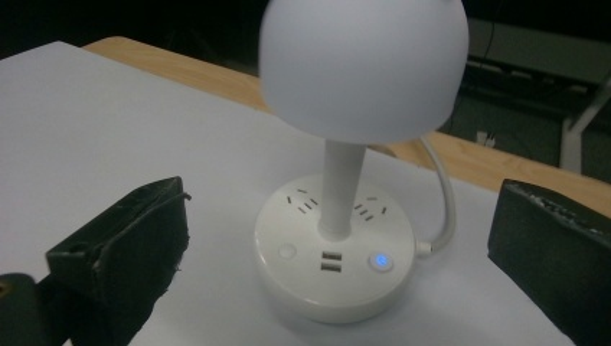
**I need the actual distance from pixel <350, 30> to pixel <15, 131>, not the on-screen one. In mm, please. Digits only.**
408

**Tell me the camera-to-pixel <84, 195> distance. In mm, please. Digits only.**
281

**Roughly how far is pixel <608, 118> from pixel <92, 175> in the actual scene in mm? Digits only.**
2132

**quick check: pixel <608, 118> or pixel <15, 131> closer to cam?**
pixel <15, 131>

